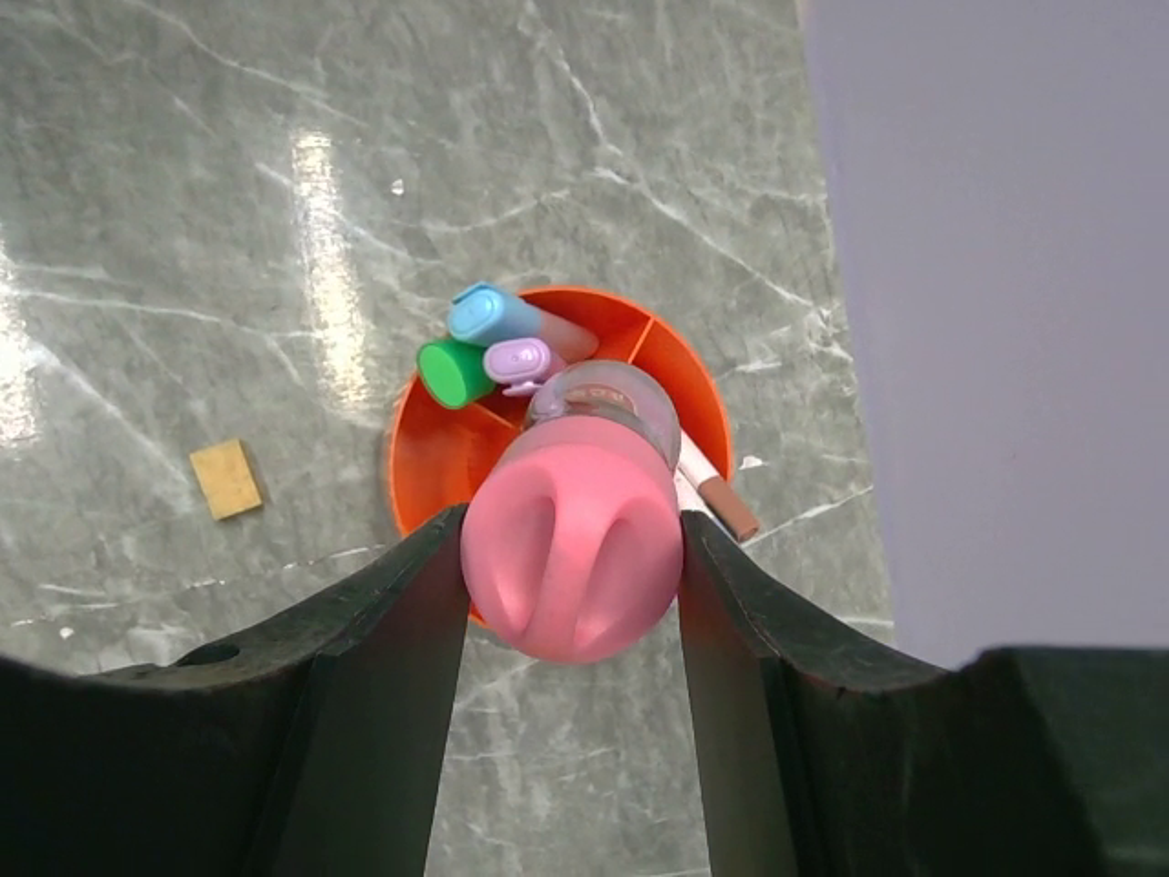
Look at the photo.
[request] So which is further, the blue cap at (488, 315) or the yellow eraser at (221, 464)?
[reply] the yellow eraser
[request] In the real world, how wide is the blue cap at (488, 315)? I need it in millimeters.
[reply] 19 mm
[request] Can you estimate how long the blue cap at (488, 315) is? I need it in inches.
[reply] 1.3 in
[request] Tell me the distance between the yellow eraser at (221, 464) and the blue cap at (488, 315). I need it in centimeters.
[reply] 16.0 cm
